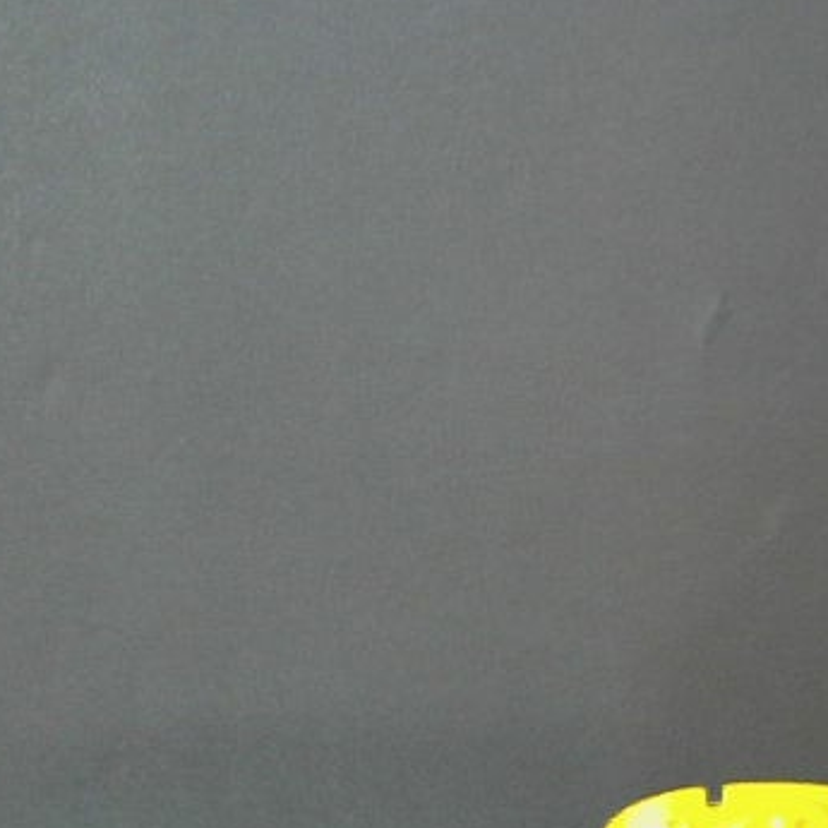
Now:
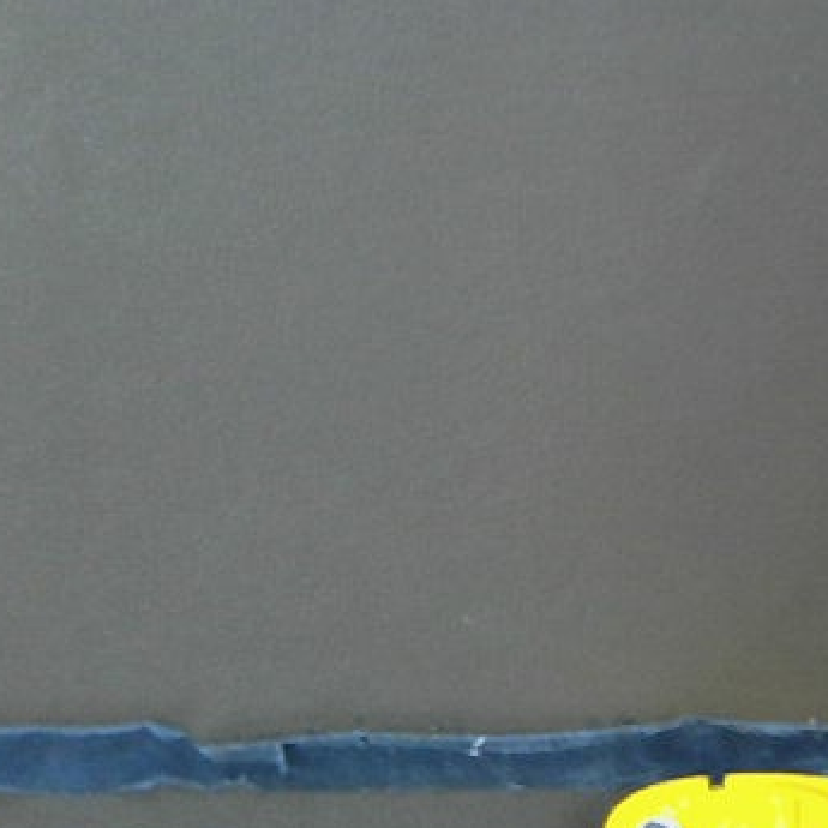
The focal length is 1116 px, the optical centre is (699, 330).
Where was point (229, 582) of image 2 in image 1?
[324, 815]
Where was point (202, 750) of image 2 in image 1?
out of view
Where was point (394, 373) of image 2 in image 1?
[481, 616]
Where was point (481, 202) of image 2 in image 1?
[563, 452]
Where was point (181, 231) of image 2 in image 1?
[277, 479]
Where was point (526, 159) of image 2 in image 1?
[607, 411]
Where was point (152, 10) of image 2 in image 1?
[248, 266]
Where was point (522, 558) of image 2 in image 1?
[603, 793]
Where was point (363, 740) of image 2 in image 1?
out of view
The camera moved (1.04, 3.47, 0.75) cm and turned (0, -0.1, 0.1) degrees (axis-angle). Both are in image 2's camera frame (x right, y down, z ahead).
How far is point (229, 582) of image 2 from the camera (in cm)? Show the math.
Same point in image 1: (324, 815)
Lens distortion: small
Without the rotation = (324, 815) rotated by (0, 0.1, -0.1) degrees = (327, 815)
Disparity in y = 815 - 582 = 233 px
Pixels from centre = 815 - 330 = 485 px
Depth = (focal length * move down - pixels from centre * move ahead) / disparity = (1116 * 3.47 - 485 * 0.75) / 233 = (3872.52 - 363.75) / 233 = 3508.77 / 233 = 15.1 cm
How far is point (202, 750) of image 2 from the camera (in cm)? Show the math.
Same point in image 1: out of view, so can't triangulate
Depth by eye ≈ 14.9 cm
